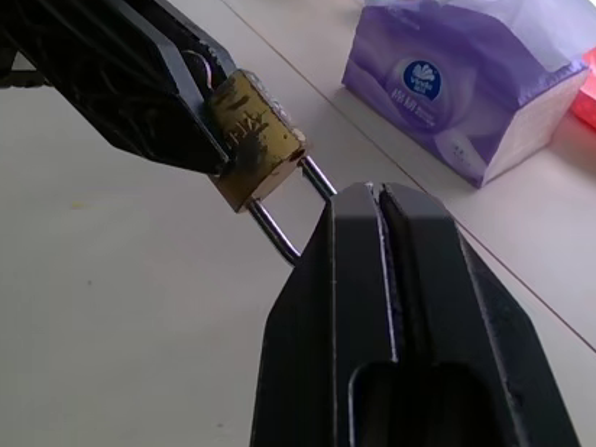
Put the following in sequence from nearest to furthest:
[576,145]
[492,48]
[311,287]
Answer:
1. [311,287]
2. [492,48]
3. [576,145]

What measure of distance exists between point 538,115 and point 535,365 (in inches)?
11.84

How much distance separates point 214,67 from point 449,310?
96 mm

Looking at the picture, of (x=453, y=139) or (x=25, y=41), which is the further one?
(x=453, y=139)

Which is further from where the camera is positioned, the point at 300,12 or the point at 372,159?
the point at 300,12

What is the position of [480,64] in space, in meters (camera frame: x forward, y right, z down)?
(0.306, 0.101, -0.088)

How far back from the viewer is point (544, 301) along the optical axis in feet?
0.939

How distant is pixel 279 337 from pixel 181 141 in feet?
0.233

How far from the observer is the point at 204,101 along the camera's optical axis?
0.128 m

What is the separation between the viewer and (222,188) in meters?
0.129

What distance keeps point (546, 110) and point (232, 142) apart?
0.883 feet

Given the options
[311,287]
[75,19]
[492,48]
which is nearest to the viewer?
[311,287]

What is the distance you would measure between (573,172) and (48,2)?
35.4 centimetres

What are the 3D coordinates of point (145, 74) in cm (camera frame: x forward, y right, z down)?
(12.2, -3.3, -3.2)

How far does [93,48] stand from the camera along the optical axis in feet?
0.404

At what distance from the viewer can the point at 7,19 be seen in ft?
0.422

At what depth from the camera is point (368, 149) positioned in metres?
0.355

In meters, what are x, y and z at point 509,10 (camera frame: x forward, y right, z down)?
(0.308, 0.119, -0.119)

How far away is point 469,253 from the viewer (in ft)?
0.238

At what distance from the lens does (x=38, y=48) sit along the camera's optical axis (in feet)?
0.421

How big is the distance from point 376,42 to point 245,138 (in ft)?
0.840

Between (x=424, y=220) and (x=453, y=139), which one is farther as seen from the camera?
(x=453, y=139)

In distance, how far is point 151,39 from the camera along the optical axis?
12.1 cm
